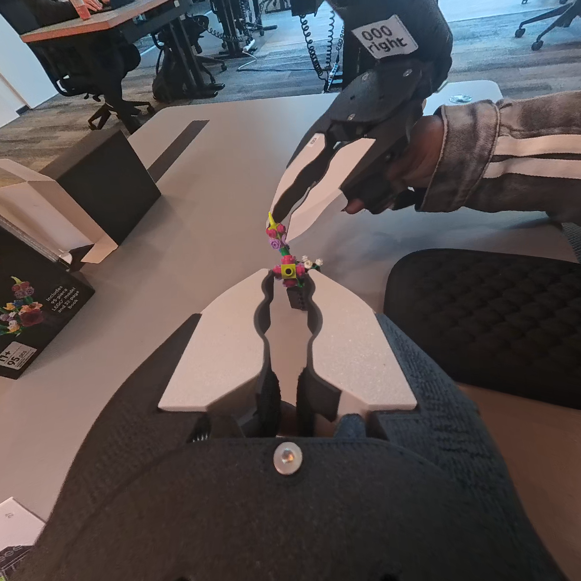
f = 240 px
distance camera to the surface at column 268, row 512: 4 cm.
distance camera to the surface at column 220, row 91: 268 cm.
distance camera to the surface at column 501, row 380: 17 cm.
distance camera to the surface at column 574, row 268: 21 cm.
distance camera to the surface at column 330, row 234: 30 cm.
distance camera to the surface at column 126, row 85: 340 cm.
